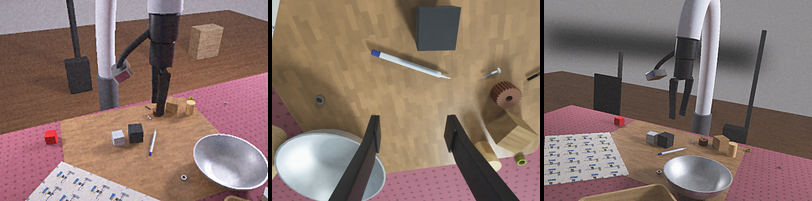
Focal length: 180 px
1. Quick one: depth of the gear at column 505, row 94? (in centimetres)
I'd say 24.0 cm.
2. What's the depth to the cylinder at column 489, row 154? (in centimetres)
Roughly 28.3 cm from the viewpoint.
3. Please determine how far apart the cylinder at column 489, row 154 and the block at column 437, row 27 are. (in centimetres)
21.5 cm
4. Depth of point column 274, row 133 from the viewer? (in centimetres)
The camera is 27.8 cm from point column 274, row 133.
